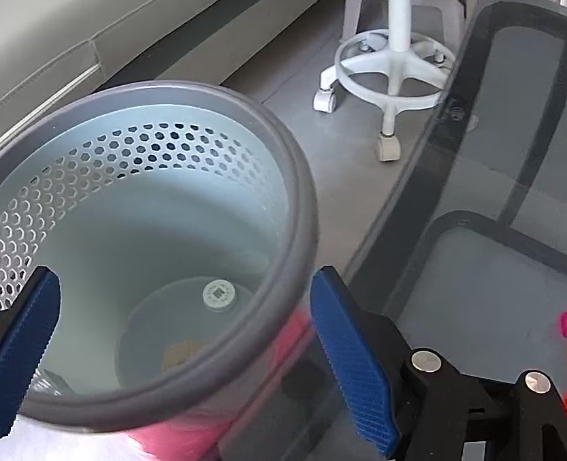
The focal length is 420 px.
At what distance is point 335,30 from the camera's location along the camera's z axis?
3.748ft

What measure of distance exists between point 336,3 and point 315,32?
210 mm

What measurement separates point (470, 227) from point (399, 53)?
677mm

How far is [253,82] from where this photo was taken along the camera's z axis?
3.346ft

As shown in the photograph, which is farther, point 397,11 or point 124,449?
point 397,11

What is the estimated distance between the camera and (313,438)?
0.19 meters

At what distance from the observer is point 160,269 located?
460mm

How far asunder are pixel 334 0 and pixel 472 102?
3.688ft

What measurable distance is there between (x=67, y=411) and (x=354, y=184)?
2.325 ft

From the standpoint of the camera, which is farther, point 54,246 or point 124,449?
point 124,449

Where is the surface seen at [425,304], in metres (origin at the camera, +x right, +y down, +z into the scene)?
(0.081, 0.042, 0.224)

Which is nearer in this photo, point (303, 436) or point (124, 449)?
point (303, 436)

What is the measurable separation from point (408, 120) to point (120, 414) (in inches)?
33.58

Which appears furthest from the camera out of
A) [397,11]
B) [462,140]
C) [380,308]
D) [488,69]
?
[397,11]

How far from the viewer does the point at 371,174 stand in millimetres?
820

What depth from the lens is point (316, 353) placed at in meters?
0.21

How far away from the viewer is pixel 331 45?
3.595ft

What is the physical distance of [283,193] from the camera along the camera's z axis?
0.819ft

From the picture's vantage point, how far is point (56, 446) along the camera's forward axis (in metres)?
0.55

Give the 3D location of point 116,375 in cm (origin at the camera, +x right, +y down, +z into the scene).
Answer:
(-17.9, 16.9, 42.7)

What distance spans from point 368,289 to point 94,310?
31.7 centimetres

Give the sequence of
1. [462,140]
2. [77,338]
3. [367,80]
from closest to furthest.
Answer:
[462,140]
[77,338]
[367,80]

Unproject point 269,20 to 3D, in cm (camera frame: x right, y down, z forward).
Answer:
(-1.5, -46.5, 85.4)
